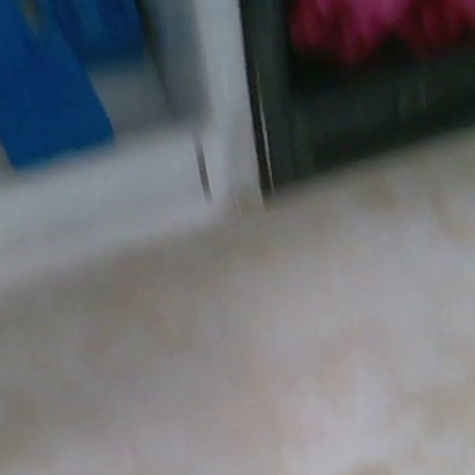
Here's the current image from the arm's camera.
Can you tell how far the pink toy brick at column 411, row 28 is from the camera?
8.5 in

